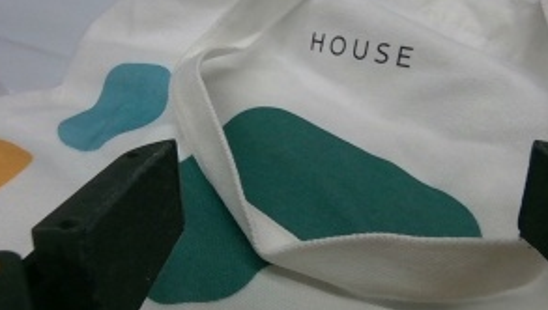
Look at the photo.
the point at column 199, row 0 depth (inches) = 9
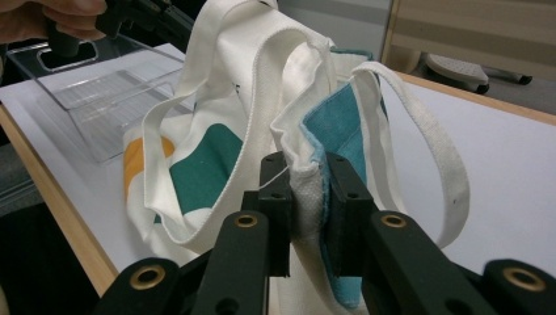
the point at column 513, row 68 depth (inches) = 47
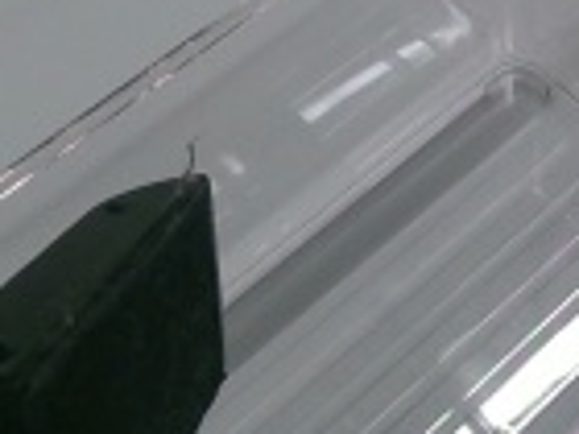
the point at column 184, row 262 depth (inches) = 4
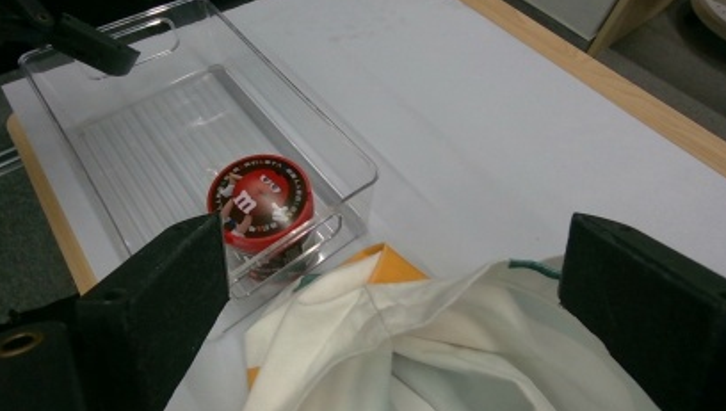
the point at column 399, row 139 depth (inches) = 15
